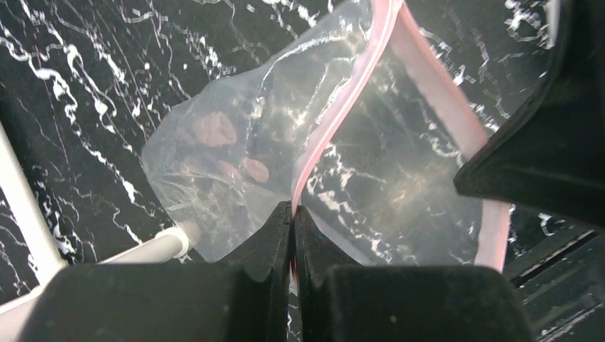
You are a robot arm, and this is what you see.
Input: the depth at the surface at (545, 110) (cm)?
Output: 12.7 cm
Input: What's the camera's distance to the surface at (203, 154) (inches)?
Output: 14.6 in
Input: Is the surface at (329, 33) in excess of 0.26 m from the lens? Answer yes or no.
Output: yes
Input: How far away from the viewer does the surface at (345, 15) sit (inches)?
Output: 13.5 in
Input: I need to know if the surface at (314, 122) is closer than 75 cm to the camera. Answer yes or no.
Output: yes
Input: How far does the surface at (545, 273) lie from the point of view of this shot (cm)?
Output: 34.5 cm
